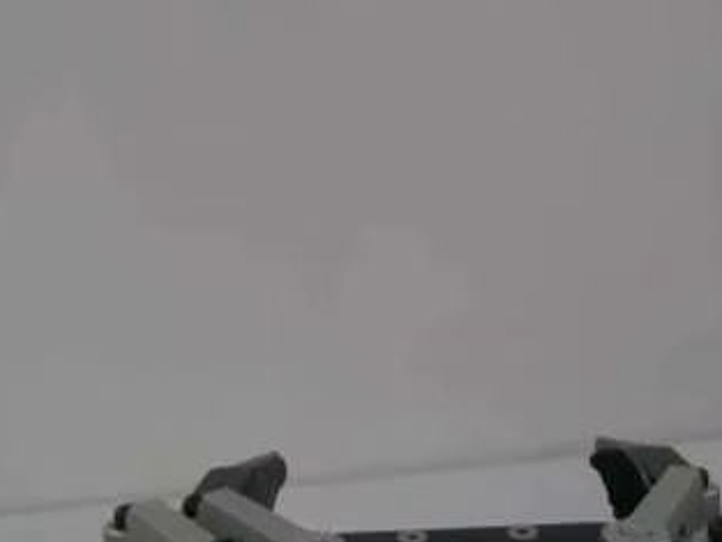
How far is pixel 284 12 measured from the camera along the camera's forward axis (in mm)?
501

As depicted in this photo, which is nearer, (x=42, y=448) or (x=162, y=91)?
(x=162, y=91)

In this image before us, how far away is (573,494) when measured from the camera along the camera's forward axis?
0.48 m

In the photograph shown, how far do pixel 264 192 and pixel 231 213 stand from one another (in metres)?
0.03

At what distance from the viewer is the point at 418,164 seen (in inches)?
20.17

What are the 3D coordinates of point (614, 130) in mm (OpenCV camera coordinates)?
(166, -92, 489)

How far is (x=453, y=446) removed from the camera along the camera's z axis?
55.8cm

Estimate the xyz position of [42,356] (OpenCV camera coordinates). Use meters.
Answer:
(-0.242, 0.065, 0.589)

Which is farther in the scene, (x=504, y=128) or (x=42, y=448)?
(x=42, y=448)

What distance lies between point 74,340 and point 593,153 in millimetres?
400

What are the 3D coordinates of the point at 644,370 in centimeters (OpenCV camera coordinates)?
(20.0, 7.0, 52.5)

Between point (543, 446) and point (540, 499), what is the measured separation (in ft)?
0.23

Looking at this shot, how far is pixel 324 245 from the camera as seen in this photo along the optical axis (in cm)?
53.6

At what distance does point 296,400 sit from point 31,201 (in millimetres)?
240

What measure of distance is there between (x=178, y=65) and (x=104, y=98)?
5.8 centimetres

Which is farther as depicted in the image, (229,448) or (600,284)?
(229,448)

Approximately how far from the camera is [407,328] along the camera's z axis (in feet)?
1.78

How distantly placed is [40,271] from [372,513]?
0.991 feet

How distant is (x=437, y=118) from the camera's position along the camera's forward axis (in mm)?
503

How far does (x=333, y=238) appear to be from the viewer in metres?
0.54

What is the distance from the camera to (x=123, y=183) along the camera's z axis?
1.794ft
